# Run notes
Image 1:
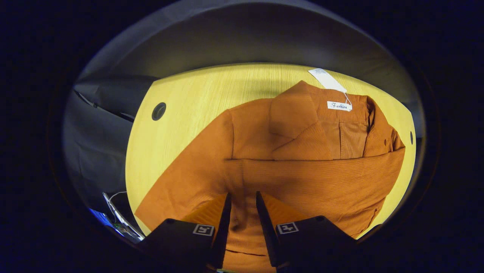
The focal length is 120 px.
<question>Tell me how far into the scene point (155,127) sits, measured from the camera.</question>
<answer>That's 239 mm.</answer>
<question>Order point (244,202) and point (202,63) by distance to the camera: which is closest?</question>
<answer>point (244,202)</answer>
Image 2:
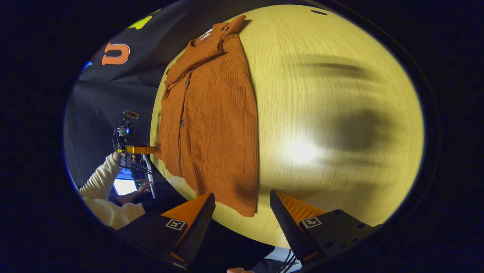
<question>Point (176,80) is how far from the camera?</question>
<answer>321 mm from the camera.</answer>
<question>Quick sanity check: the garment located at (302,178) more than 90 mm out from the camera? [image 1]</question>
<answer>Yes.</answer>
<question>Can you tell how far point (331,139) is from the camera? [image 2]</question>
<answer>110 mm, roughly.</answer>
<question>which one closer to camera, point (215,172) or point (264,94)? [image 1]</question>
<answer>The nearer one is point (215,172).</answer>
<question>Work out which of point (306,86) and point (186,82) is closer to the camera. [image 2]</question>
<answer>It's point (306,86).</answer>
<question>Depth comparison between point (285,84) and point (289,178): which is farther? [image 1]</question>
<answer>Point (285,84) is farther.</answer>
